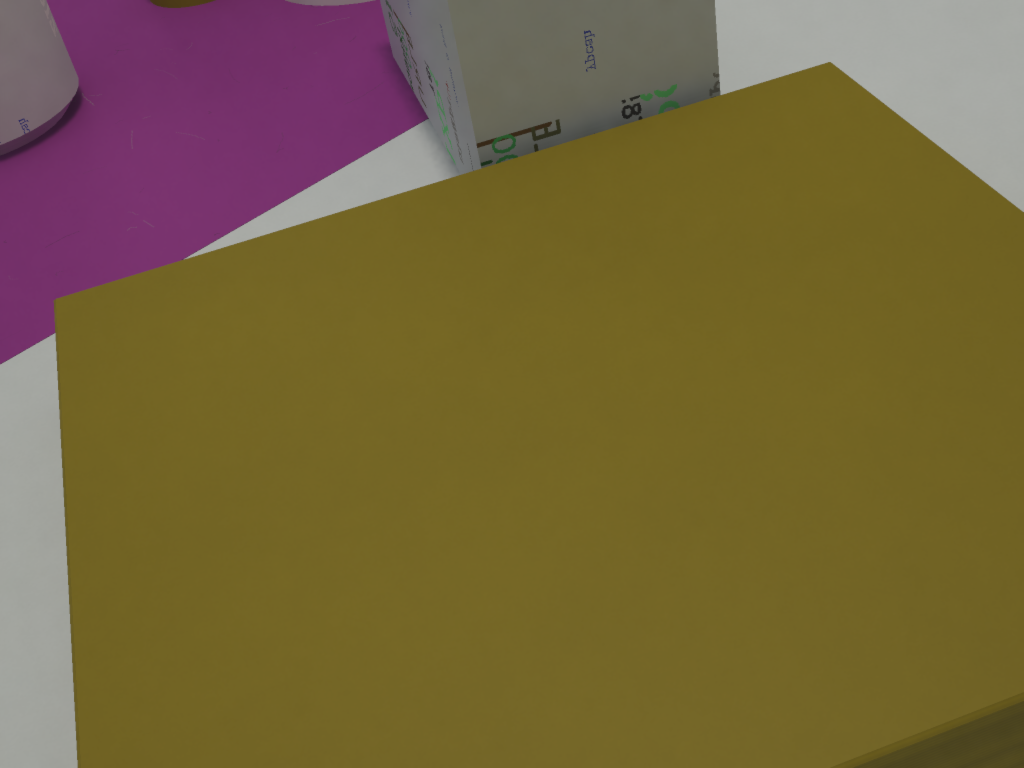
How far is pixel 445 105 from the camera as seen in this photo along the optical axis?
353 mm

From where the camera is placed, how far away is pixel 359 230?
0.306 metres

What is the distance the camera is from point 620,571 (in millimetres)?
211

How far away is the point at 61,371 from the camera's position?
0.281 m

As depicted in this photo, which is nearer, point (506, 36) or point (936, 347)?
point (936, 347)

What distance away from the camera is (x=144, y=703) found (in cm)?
20.6

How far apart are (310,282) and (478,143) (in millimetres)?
61

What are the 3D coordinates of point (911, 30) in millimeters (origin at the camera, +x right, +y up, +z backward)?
(123, 109, -390)

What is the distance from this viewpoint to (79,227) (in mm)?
379

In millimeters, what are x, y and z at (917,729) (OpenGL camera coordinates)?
(58, -49, -180)

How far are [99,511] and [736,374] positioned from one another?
4.93 inches

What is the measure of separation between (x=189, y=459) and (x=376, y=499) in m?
0.043

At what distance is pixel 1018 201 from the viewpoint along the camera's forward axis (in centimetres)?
31.4

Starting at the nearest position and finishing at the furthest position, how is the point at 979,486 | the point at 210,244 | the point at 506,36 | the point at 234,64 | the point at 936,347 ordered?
the point at 979,486, the point at 936,347, the point at 506,36, the point at 210,244, the point at 234,64

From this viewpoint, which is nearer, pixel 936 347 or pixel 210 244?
pixel 936 347

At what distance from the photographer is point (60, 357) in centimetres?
28.5

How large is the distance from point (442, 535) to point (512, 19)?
14.1 cm

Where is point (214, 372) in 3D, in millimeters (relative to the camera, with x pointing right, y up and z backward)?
(-64, 2, -272)

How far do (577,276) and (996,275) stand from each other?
0.282ft

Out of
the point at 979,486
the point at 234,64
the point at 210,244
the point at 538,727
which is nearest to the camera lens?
the point at 538,727

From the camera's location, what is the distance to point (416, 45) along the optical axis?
0.371 meters

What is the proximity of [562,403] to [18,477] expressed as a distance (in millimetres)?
135

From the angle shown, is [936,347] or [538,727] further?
[936,347]
